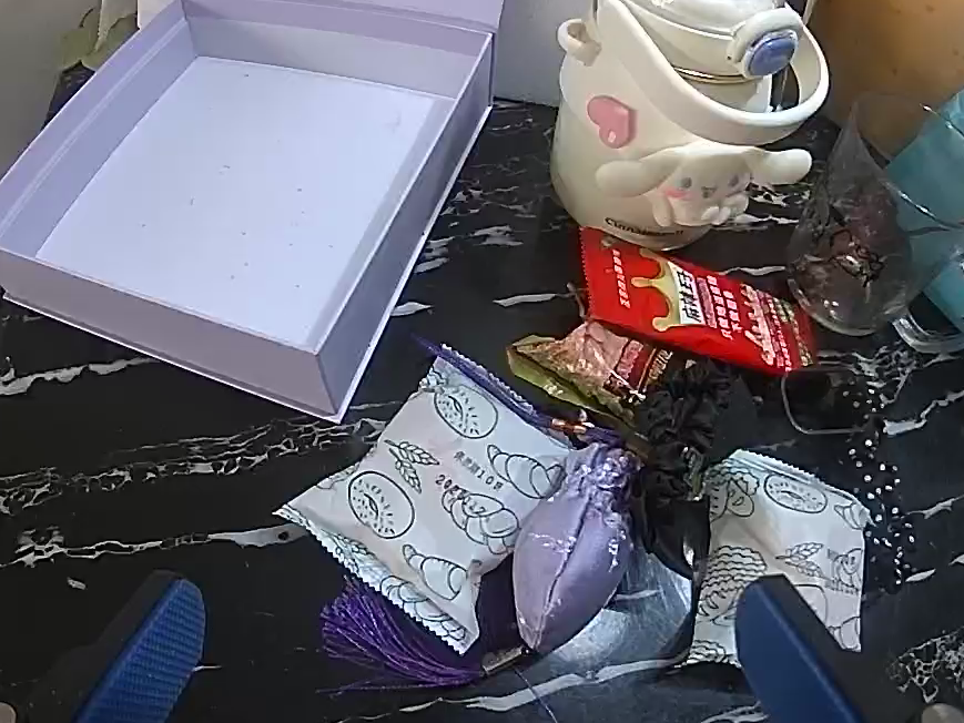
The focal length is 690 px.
Of the lilac satin sachet at pixel (575, 547) or the brown snack pack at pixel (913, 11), which would a right-moving sweep hit last?
[a] the lilac satin sachet
[b] the brown snack pack
-> b
If we cropped this photo down to only its right half, would the brown snack pack still be in it?
[a] no
[b] yes
-> b
If you had to point to where the lavender box at pixel (230, 206) isn't, would you point right or left of centre?
[a] right
[b] left
-> a
If the left and right halves of the photo were swapped, would the part of the lavender box at pixel (230, 206) end up in the left half?
[a] no
[b] yes
-> a
